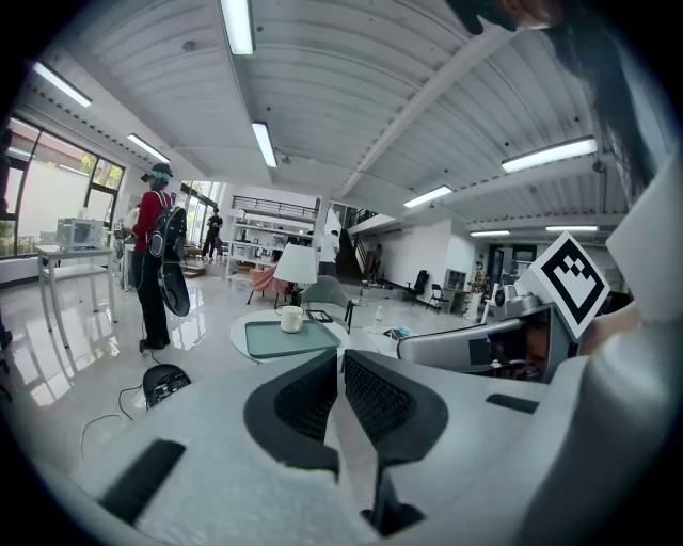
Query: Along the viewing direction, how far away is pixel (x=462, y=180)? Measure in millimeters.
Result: Roughly 2397 mm.
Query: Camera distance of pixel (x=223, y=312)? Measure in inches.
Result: Maybe 78.3 in.
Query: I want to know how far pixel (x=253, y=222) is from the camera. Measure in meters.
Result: The depth is 3.459 m.
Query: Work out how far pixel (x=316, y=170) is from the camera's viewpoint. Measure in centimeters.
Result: Close to 317.2 cm.
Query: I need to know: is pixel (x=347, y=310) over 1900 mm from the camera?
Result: No.
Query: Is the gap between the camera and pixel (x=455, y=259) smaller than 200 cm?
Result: No.
